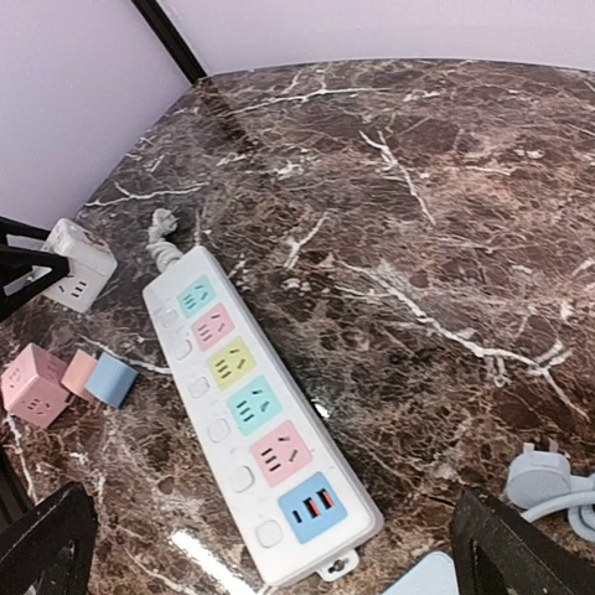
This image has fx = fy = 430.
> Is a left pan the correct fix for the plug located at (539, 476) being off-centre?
No.
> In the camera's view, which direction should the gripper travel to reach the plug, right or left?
Right.
